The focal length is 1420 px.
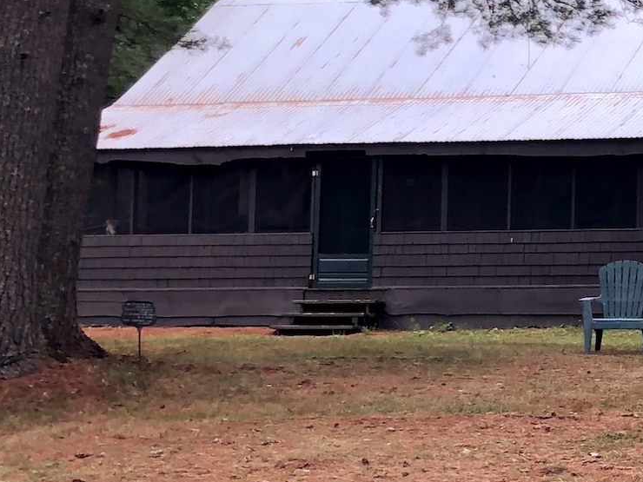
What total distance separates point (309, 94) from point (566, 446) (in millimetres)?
13608

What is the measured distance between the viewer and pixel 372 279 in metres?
19.6

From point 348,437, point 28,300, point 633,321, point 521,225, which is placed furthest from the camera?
point 521,225

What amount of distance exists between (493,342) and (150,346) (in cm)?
370

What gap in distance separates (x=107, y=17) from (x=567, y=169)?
8969 millimetres

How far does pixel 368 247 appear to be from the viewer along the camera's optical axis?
779 inches

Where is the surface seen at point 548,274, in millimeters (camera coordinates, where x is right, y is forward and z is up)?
(3010, 18747, -449)

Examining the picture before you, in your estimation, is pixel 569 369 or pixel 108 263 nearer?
pixel 569 369

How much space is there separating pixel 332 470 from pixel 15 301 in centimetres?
347

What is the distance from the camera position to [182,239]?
20.7 meters

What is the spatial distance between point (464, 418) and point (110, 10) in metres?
4.65

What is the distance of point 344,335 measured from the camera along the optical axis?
18.3m

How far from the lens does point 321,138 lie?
63.8ft

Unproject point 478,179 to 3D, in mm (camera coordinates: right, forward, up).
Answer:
(2130, 19264, 838)

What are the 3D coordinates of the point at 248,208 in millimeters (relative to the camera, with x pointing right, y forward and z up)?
(-1051, 20501, 461)

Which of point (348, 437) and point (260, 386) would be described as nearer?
point (348, 437)

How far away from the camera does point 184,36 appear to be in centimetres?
1854

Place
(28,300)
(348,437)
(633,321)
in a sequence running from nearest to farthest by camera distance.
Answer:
(348,437)
(28,300)
(633,321)

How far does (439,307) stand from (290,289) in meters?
2.17

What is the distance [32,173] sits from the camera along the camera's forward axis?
10.4 meters

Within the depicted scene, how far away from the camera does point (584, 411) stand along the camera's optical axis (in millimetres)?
9173

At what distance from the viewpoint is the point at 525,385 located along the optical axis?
34.8 ft
